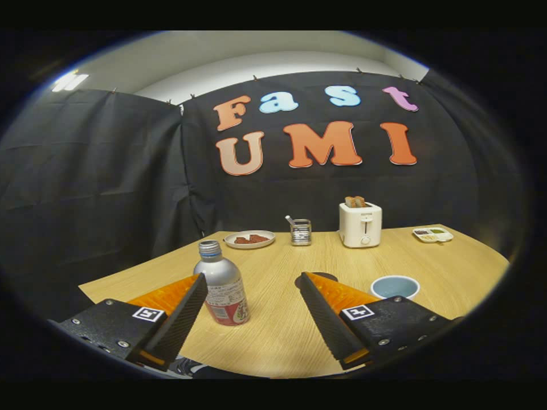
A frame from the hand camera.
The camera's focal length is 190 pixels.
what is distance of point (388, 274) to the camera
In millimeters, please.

374 millimeters

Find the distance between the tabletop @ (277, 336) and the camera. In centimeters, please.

22.3 centimeters

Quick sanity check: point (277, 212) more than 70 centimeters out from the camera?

Yep

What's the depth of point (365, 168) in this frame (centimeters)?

81.7 centimeters

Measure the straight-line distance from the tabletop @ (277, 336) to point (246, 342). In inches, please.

1.9 inches

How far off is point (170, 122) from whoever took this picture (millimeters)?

1025 millimeters

